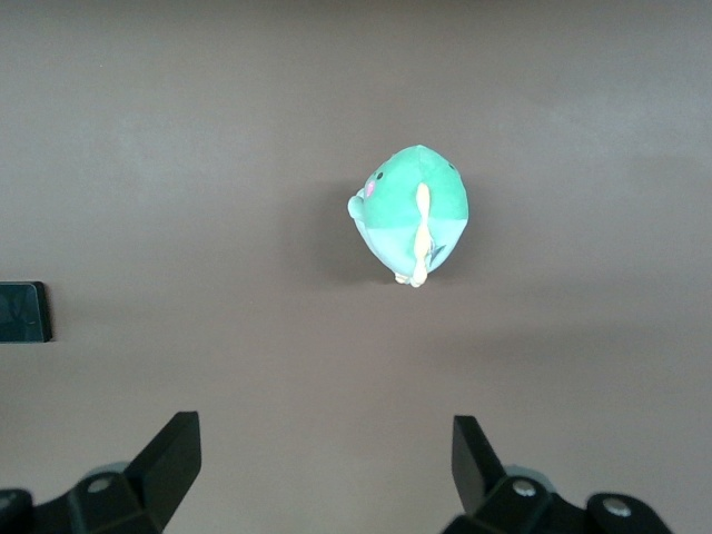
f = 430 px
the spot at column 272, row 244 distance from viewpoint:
574 mm.
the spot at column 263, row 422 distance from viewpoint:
614 mm.
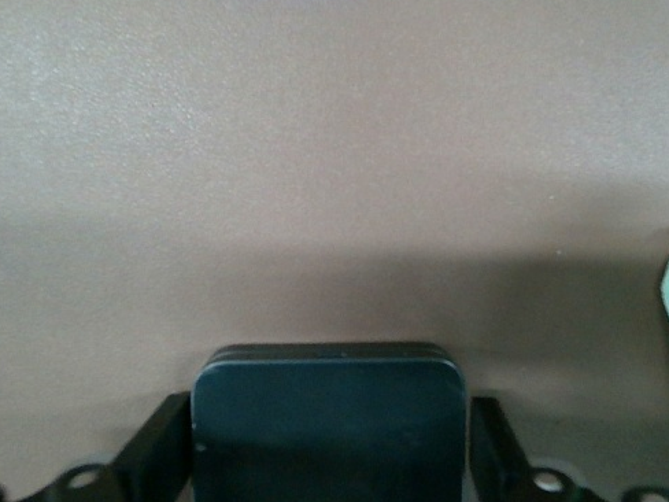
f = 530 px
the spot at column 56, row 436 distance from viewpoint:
155 mm.
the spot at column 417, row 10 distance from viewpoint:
145 mm.
